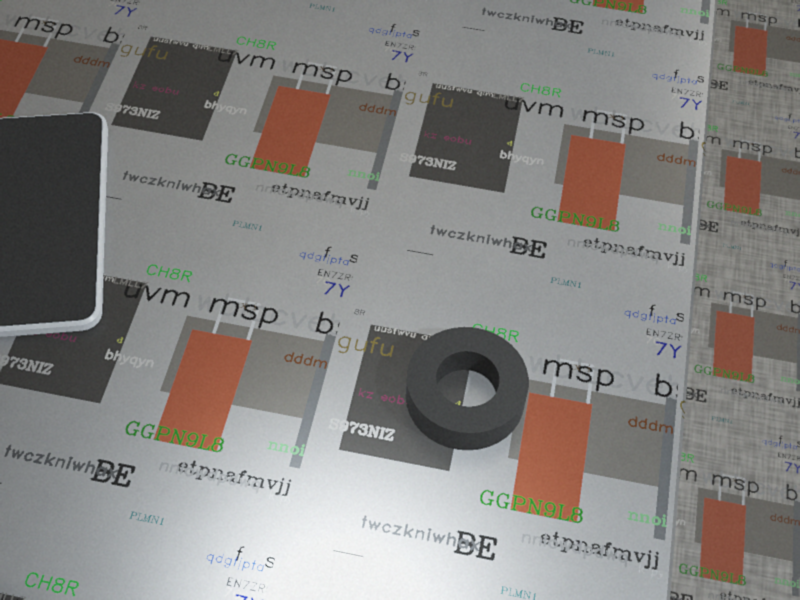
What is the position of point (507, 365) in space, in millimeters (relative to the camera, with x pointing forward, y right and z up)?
(611, 54, -33)

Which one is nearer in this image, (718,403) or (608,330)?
(608,330)

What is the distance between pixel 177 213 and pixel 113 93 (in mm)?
103

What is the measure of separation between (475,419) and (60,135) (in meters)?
0.301

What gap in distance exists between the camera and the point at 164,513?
1.911 feet

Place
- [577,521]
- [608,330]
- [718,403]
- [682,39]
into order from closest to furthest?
[577,521], [608,330], [682,39], [718,403]

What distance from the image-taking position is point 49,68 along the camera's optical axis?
2.438 ft

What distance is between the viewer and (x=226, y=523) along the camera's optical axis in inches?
22.85

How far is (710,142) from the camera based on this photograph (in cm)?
178.8

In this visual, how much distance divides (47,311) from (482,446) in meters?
0.238

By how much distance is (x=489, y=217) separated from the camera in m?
0.688

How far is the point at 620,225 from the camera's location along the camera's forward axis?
0.687 m

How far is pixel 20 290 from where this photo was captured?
0.642 m

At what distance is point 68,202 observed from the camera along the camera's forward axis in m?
0.676

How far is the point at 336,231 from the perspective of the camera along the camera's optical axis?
0.679m

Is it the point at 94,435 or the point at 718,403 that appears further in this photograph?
the point at 718,403

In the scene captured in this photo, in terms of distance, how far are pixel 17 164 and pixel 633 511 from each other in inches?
15.40

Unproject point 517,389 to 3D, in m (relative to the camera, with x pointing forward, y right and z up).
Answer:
(0.604, 0.059, -0.045)

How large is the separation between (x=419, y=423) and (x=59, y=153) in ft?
0.878

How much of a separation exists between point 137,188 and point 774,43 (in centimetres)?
146.3

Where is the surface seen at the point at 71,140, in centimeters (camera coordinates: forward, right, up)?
(70.1, -19.0, 9.2)

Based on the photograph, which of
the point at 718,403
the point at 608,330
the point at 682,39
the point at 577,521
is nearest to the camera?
the point at 577,521
